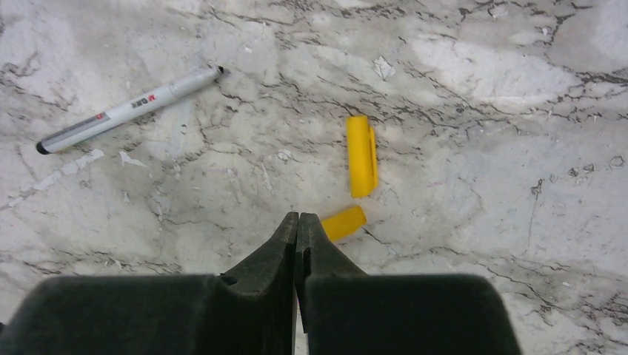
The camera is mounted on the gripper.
> In this picture, how far from the camera is the spot at x=428, y=22?
(1) 28.5 cm
(2) 15.0 cm
2
> In this picture, how far from the camera is the spot at x=432, y=99?
(1) 8.6 cm
(2) 29.3 cm
(3) 4.7 cm
(4) 15.9 cm
4
> In this picture, how far from the camera is the spot at x=281, y=258?
(1) 9.1 cm
(2) 1.2 cm
(3) 2.4 cm
(4) 4.7 cm
1
> In this picture, how far from the camera is the spot at x=199, y=120?
(1) 7.1 cm
(2) 18.1 cm
(3) 11.3 cm
2
